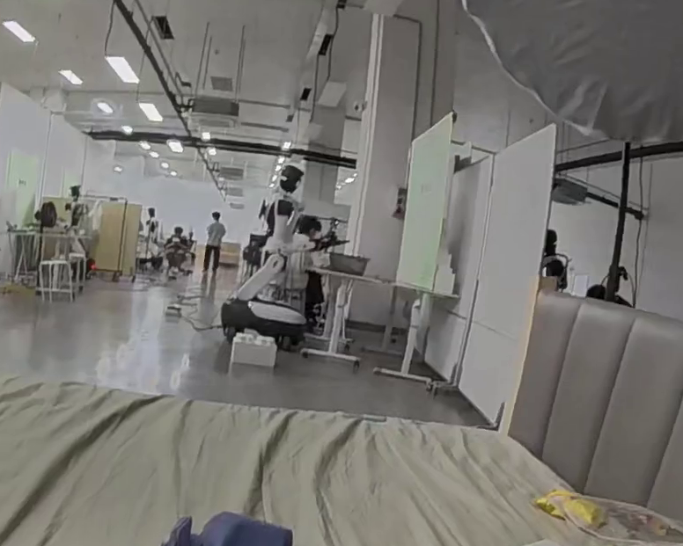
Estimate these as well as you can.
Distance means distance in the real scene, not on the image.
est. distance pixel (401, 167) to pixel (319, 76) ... 235 cm
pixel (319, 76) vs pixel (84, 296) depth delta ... 199 cm
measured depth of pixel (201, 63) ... 754 cm
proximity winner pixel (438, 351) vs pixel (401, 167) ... pixel (438, 351)
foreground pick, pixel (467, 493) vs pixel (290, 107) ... pixel (467, 493)
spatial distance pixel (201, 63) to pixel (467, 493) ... 808 cm
